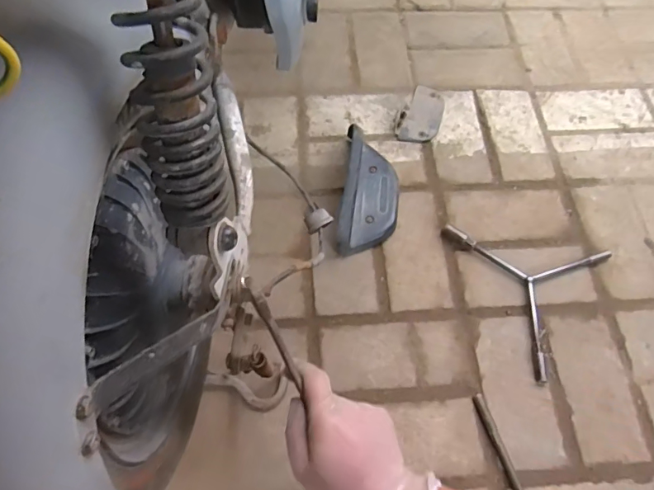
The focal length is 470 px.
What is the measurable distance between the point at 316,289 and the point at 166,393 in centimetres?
27.2

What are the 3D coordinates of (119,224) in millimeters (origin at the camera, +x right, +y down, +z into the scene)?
(-136, -13, 307)

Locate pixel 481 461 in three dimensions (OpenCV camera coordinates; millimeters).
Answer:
(178, 249, 539)

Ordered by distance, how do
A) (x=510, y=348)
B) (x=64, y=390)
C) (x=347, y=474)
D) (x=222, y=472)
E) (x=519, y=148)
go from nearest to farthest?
1. (x=64, y=390)
2. (x=347, y=474)
3. (x=222, y=472)
4. (x=510, y=348)
5. (x=519, y=148)

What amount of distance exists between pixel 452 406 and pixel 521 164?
385 mm

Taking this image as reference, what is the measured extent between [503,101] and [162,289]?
64.9cm

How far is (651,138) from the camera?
2.456 feet

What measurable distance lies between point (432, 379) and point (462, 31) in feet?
2.037

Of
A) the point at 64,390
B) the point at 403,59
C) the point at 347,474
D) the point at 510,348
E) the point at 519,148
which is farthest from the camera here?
the point at 403,59

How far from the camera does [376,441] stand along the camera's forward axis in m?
0.361

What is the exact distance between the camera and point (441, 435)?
0.550m

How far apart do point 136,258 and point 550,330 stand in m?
0.523

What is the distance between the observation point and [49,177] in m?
0.201

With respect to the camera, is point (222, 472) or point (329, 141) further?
point (329, 141)

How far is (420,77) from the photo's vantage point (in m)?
0.795

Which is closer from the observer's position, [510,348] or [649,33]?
[510,348]

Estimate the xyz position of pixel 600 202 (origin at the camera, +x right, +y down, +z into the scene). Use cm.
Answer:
(40.6, -6.3, 69.4)

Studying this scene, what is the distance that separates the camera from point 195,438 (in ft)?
1.756

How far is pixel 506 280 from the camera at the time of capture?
63.5 centimetres

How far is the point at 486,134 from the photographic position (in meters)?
0.745

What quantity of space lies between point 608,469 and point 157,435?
0.500m

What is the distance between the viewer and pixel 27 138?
194mm

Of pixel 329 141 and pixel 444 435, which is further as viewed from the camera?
pixel 329 141
